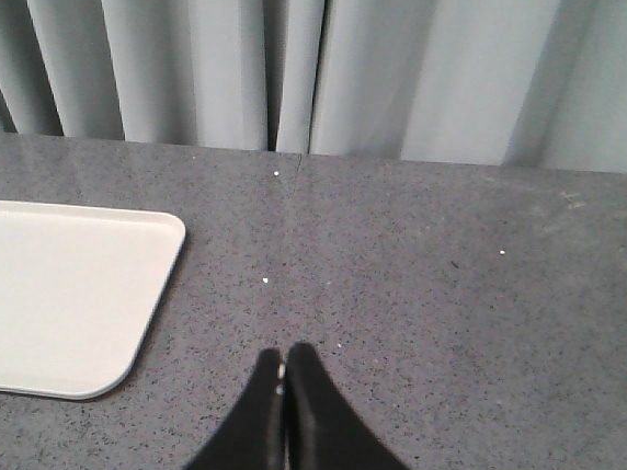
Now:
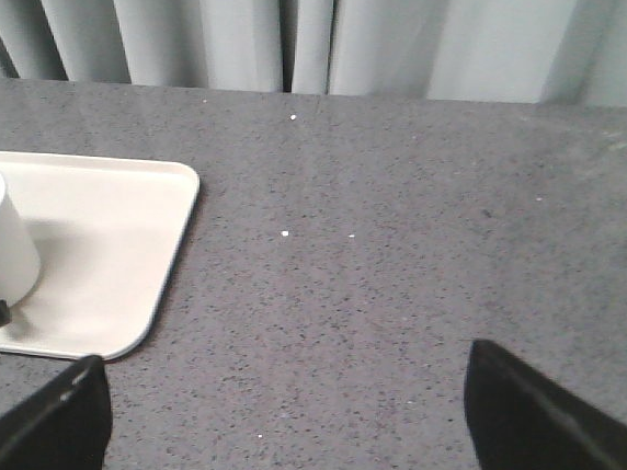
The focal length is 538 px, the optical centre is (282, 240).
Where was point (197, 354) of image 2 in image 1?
[176, 393]
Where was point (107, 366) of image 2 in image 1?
[88, 405]
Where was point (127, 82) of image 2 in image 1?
[121, 139]
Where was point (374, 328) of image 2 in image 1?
[347, 370]
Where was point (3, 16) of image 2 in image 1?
[6, 76]
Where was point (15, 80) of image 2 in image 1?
[13, 135]
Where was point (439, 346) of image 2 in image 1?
[407, 387]
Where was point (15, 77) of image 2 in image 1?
[13, 131]
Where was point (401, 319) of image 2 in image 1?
[373, 361]
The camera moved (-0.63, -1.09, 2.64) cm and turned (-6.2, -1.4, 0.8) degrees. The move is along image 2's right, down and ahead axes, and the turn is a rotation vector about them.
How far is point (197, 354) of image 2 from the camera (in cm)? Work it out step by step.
Same point in image 1: (176, 393)
Lens distortion: small
With the camera's turn undone = (176, 393) rotated by (6.2, 1.4, -0.8) degrees = (194, 333)
Parallax in y = 333 - 354 = -21 px
Pixels from centre = 333 - 240 = 93 px
Depth = (focal length × move down - pixels from centre × move ahead) / parallax = (538 × (-1.09) - 93 × 2.64) / (-21) = (-586.42 - 245.52) / (-21) = -831.94 / (-21) = 39.6 cm
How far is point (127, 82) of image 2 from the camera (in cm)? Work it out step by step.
Same point in image 1: (121, 139)
Lens distortion: small
With the camera's turn undone = (121, 139) rotated by (6.2, 1.4, -0.8) degrees = (129, 80)
Parallax in x = 129 - 127 = 2 px, too small to triangulate
Depth by eye ≈ 68.7 cm
